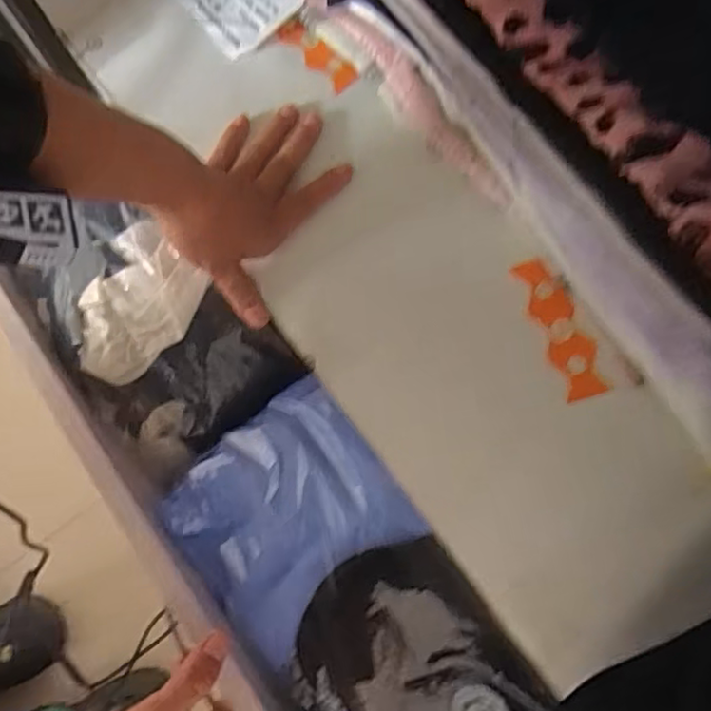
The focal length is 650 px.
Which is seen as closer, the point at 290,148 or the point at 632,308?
the point at 632,308

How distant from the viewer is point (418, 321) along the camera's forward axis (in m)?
0.450

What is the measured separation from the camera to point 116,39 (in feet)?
1.634

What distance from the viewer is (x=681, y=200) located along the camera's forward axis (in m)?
0.356

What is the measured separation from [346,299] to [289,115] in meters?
0.146

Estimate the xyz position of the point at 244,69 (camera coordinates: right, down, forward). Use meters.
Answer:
(-0.085, -0.219, 0.499)

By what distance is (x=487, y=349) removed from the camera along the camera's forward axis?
43.9 cm

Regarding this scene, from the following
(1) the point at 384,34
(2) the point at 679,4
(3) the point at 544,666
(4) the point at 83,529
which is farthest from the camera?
(4) the point at 83,529

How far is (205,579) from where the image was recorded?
448mm

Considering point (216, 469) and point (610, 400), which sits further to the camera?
point (216, 469)

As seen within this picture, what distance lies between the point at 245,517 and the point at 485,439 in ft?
0.569

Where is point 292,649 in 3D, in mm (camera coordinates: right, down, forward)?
(-41, 190, 421)

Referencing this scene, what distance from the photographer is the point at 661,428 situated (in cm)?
38.9

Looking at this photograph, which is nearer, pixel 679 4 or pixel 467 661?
pixel 679 4

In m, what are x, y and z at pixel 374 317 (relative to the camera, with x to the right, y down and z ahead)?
(0.014, -0.026, 0.453)

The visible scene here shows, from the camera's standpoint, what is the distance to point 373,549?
16.58 inches

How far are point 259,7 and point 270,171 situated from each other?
0.469 ft

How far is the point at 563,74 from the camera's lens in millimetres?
377

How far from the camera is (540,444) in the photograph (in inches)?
16.43

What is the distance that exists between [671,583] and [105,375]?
15.51 inches

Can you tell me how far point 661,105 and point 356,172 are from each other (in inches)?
7.89

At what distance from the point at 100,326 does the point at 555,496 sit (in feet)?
1.096

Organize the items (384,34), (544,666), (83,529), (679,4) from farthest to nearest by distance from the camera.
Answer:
(83,529), (384,34), (544,666), (679,4)
